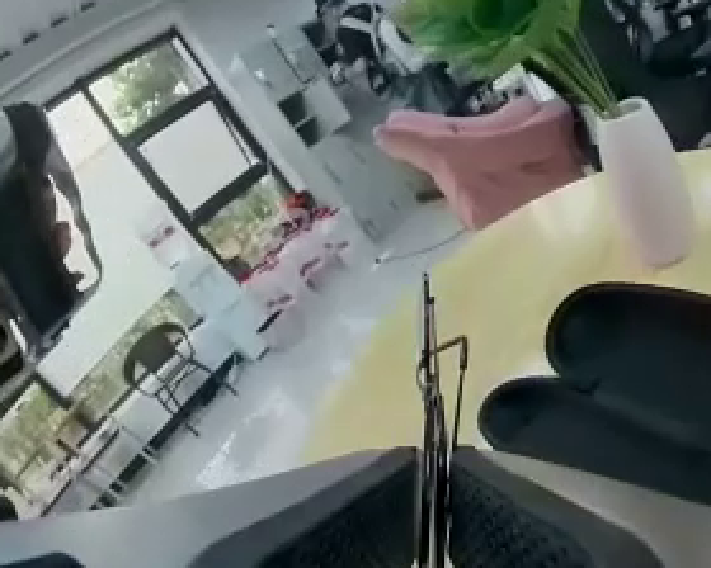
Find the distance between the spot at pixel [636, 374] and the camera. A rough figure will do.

approx. 0.2 m

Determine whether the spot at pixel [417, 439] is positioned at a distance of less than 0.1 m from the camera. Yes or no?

no

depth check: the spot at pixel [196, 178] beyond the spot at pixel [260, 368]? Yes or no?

yes

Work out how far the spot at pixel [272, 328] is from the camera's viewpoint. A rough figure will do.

approx. 2.7 m

